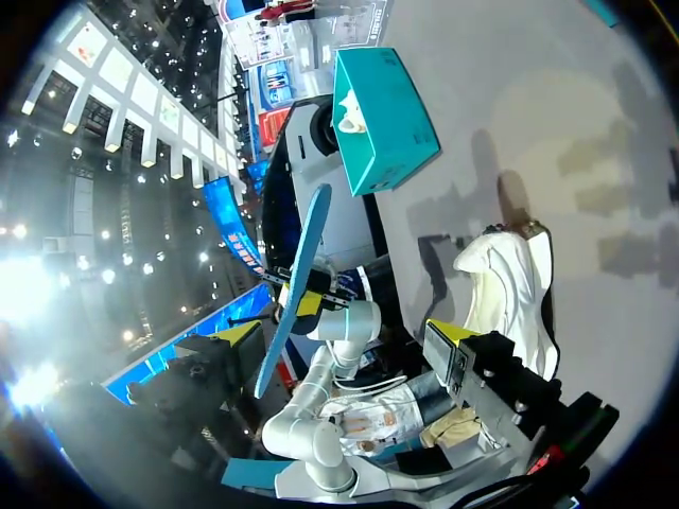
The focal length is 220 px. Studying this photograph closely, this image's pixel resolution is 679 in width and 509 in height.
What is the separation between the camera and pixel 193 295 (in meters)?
5.145

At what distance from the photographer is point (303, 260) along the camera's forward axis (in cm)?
20.8

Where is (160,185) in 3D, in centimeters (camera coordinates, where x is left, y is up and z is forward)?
(488.2, 157.9, 435.0)

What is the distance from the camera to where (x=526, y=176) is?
206mm

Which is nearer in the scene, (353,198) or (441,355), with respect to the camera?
(441,355)

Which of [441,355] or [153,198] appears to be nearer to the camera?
[441,355]

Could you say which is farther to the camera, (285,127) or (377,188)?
(285,127)

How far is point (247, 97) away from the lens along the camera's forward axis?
5.926 metres

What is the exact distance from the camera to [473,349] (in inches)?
2.64

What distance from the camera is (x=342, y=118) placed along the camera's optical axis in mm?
688

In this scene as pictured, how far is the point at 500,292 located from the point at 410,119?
35.4cm

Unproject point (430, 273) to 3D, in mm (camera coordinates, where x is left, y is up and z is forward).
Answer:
(-245, -82, 608)

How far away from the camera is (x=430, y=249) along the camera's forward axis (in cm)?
57.2

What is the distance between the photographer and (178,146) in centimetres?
466.1

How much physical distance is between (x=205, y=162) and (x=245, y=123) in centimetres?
187.1

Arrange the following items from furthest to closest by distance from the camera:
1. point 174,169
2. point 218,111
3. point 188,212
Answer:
point 218,111 → point 188,212 → point 174,169

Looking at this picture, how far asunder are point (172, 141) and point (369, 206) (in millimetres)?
5858

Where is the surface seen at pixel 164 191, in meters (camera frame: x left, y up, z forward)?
(4.824, 1.425, 4.509)

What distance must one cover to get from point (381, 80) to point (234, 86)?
859.4 cm

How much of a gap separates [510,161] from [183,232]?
266.21 inches

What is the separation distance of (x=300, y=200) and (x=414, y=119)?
7.893ft

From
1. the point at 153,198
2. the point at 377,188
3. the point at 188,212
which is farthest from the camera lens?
the point at 188,212

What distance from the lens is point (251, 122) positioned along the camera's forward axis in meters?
6.022
